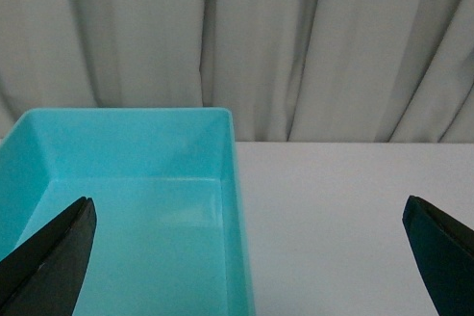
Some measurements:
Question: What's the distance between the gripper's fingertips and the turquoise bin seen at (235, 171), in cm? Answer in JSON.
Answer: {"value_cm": 25.1}

